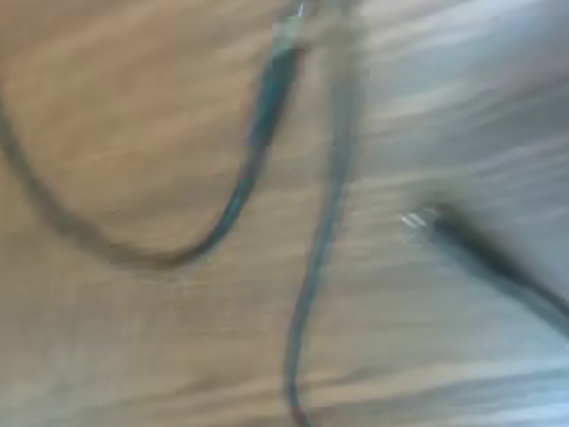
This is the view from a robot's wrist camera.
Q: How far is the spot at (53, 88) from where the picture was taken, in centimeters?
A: I'd estimate 27.4 cm.
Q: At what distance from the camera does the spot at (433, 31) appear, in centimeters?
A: Roughly 20.7 cm from the viewpoint.
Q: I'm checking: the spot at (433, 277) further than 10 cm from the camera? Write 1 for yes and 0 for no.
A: 1
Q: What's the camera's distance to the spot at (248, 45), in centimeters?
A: Estimated at 23.1 cm.
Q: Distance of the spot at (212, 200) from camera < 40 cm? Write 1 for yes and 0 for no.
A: 1
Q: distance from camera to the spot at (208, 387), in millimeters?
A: Roughly 304 mm from the viewpoint.
